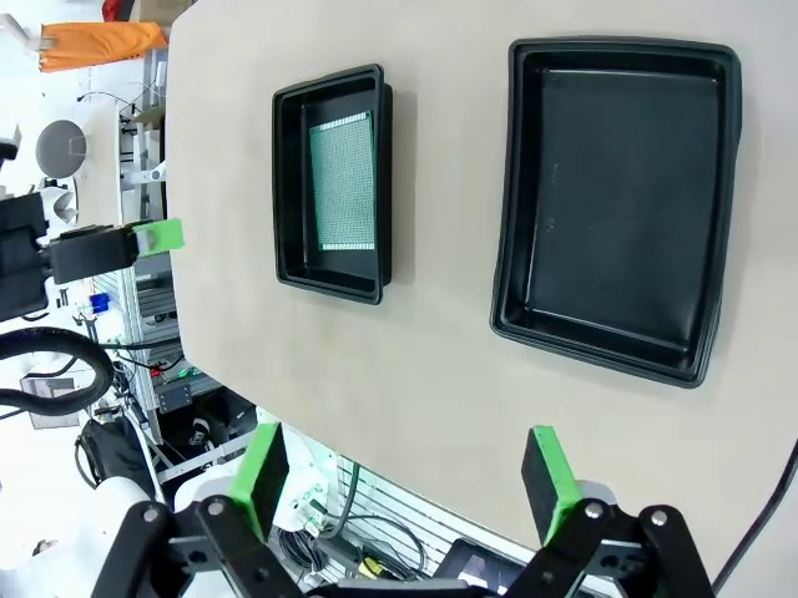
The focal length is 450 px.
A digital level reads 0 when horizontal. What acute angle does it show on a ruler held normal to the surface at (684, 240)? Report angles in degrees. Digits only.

87

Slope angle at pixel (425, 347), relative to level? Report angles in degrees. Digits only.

0

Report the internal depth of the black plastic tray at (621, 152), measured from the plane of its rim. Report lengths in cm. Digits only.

3

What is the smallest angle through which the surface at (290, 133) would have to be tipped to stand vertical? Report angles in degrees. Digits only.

9

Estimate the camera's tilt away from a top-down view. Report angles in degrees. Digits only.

42

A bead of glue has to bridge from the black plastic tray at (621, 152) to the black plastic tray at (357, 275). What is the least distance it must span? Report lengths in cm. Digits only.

10

